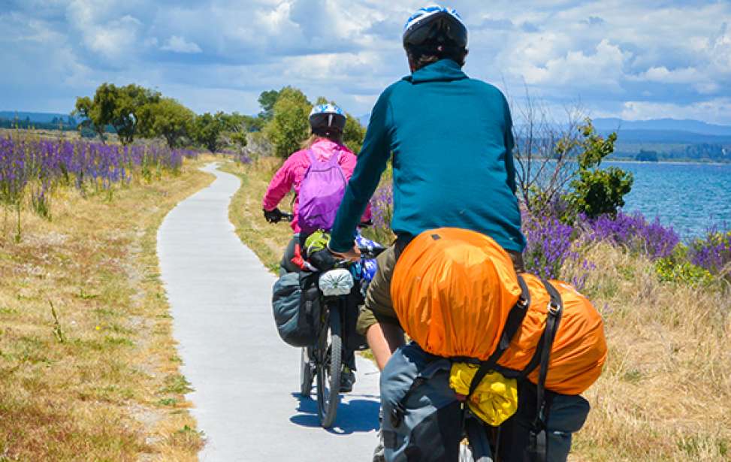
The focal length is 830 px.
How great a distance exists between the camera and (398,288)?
9.08 feet

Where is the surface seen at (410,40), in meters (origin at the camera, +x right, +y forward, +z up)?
(0.18, 3.34, 0.77)

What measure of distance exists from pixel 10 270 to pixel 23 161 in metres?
5.96

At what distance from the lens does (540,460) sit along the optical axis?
2.73 meters

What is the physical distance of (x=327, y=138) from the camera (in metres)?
5.91

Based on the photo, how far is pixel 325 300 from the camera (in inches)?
218

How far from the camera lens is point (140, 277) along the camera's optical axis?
11.7 m

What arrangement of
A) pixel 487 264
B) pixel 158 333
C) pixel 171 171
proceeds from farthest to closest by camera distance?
pixel 171 171 > pixel 158 333 > pixel 487 264

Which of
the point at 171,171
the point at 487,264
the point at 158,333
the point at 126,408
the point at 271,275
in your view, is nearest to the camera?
the point at 487,264

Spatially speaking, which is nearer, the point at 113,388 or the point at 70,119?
the point at 113,388

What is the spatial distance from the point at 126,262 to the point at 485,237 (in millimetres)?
11022

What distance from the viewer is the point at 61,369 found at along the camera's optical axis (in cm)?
659

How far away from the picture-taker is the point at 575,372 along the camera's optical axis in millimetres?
2674

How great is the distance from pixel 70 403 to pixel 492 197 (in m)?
3.88

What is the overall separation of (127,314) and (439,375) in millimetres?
7125

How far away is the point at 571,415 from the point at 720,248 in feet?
33.8

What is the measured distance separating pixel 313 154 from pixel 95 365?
2.73 m

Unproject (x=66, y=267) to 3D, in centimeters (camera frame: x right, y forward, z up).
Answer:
(-423, 1168, -52)

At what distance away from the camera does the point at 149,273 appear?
39.1 ft

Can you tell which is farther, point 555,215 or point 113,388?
point 555,215

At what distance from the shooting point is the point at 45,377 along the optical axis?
20.7 ft

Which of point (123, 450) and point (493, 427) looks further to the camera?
point (123, 450)

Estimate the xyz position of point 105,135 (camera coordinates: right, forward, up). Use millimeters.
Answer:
(-19585, 62219, 7189)
